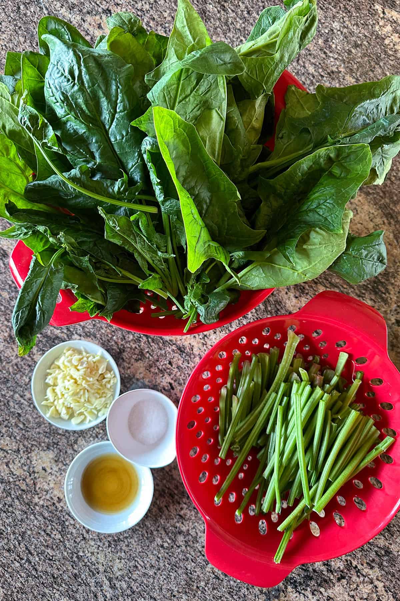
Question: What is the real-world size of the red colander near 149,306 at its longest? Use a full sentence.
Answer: The span of the red colander near 149,306 along its longest direction is 27.5 cm.

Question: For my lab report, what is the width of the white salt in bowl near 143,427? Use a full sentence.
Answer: The white salt in bowl near 143,427 is roughly 6.9 cm across.

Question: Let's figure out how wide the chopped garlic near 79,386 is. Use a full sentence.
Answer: The chopped garlic near 79,386 measures 6.6 cm across.

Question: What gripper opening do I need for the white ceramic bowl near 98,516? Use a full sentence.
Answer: For the white ceramic bowl near 98,516, the width is 8.4 cm.

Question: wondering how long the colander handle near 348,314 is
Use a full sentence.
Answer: At its longest, the colander handle near 348,314 measures roughly 6.8 cm.

